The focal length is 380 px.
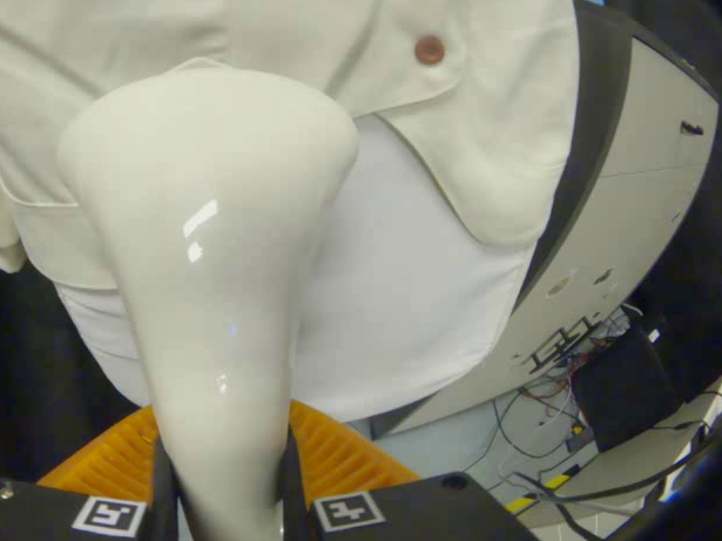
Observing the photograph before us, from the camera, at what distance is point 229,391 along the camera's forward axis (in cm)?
9.7

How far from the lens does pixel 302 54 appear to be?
0.137 metres

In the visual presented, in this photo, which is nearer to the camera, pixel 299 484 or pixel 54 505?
pixel 54 505

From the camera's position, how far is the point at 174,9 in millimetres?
106

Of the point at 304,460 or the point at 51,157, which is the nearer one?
the point at 304,460

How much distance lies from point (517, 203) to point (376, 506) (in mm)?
217

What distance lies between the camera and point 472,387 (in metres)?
0.646

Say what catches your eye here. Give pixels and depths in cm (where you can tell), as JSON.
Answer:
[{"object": "garment steamer", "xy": [211, 261], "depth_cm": 9.6}, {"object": "grey panel", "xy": [643, 159]}, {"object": "white under-layer", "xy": [411, 284], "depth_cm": 25.2}]

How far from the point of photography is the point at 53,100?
0.107 m

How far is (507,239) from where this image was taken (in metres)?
0.253

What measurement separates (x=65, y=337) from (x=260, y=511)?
0.427m

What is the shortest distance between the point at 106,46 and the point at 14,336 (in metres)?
0.379

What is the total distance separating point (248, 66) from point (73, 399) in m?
0.494

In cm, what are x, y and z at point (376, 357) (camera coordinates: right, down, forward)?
(1.5, 7.5, 28.8)

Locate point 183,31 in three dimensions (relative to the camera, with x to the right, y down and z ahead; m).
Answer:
(-0.062, -0.112, 0.114)

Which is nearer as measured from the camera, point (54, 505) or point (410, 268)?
point (54, 505)

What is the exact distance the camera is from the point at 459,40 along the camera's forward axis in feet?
0.500

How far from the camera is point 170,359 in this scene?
0.094 metres
